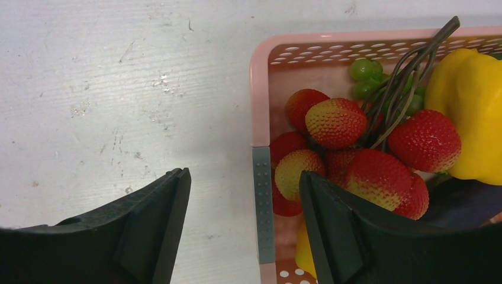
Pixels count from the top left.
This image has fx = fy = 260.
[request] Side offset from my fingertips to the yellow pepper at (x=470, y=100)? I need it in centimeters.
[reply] Right: 14.1 centimeters
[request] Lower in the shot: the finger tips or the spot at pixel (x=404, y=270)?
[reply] The spot at pixel (x=404, y=270)
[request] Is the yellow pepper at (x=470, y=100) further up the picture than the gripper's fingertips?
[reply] Yes
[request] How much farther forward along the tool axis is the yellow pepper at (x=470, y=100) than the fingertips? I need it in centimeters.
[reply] 3.9 centimeters
